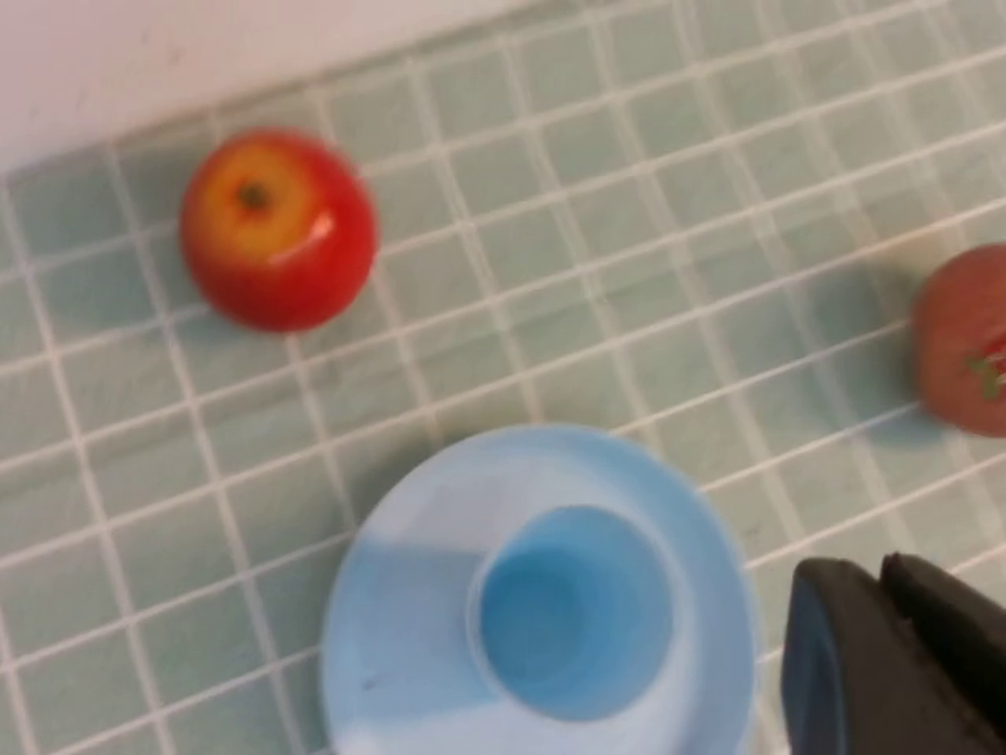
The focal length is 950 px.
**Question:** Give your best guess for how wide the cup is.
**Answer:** 8.9 centimeters.

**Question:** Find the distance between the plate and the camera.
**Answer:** 43.3 centimeters.

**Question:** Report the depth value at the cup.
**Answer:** 43.5 centimeters.

